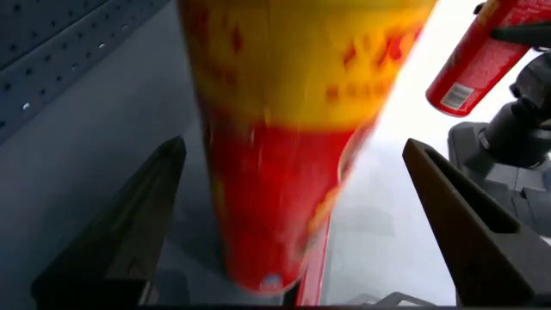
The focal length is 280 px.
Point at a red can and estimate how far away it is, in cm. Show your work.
Pixel: (485, 57)
Edges: (465, 34), (510, 67)
Span in the image = √((510 − 465)² + (67 − 34)²) = 56 px
True span ≈ 6.2 cm
Depth = focal length × true span ÷ span in the image = 280 × 6.2 ÷ 56 = 31.0 cm
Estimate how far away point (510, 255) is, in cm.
7.1
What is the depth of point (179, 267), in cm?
21.3
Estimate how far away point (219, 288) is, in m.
0.207
